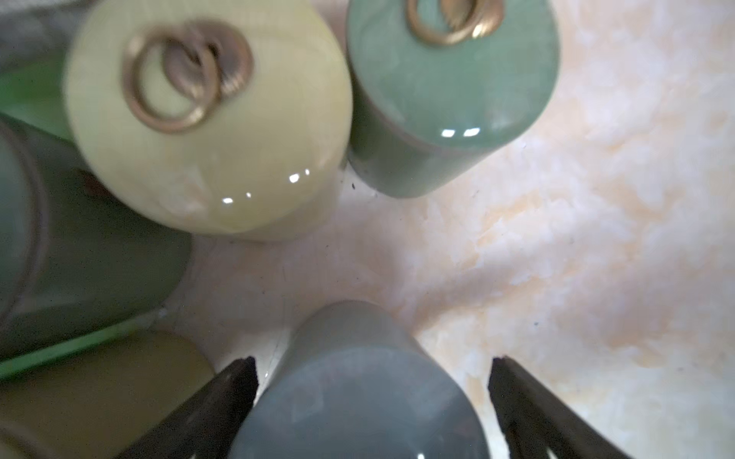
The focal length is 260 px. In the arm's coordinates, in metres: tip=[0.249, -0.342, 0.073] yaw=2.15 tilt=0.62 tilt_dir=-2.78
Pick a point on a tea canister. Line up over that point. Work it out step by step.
Tea canister: pixel (357, 397)
Where the gripper would land: (369, 372)
Gap right in the picture ~ -0.007 m
Gap up in the picture ~ 0.004 m
Picture right, in the arm's axes = (cos(yaw), sin(yaw)) = (cos(2.15), sin(2.15)) = (-0.547, 0.837)
Picture up, in the arm's axes = (-sin(yaw), cos(yaw)) = (-0.837, -0.547)
Move = gap right * picture right + gap up * picture up = -0.007 * (-0.547, 0.837) + 0.004 * (-0.837, -0.547) = (0.000, -0.008) m
Target = tip + move = (0.249, -0.342) + (0.000, -0.008) = (0.249, -0.350) m
Distance to move = sqrt(0.000**2 + (-0.008)**2) = 0.008 m
Lined up already (within 0.02 m)? 0.008 < 0.02, so yes
